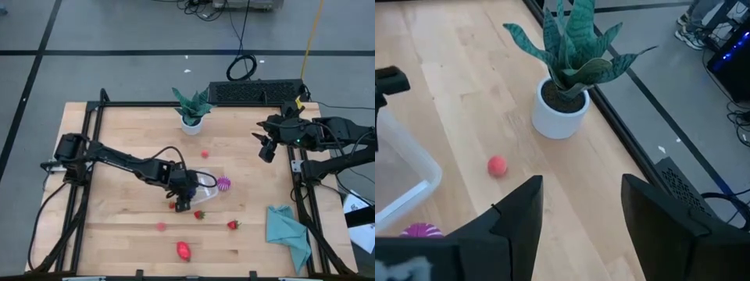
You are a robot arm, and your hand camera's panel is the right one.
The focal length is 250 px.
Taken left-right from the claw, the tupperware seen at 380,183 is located 0.268 meters to the left.
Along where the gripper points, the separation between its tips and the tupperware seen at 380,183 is 0.222 meters.
